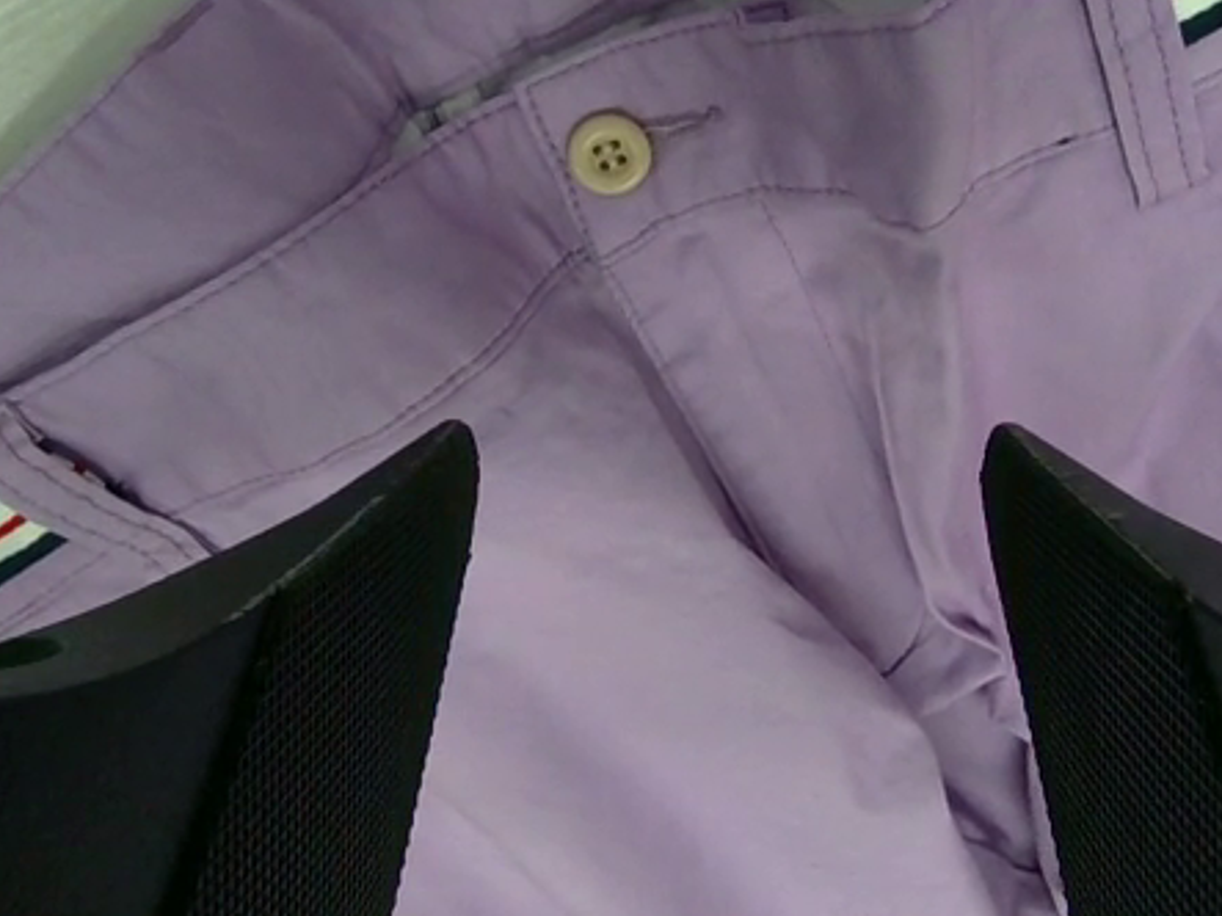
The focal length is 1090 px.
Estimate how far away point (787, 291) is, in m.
0.215
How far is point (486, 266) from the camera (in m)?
0.189
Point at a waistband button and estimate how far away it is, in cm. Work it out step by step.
Pixel: (608, 150)
Edges: (566, 151), (652, 151)
Size in the image = 652 − 566 = 86 px
Actual size ≈ 1.5 cm
Distance from the camera = focal length × actual size / size in the image = 1090 × 1.5 / 86 = 19.0 cm
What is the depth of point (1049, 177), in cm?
17.2
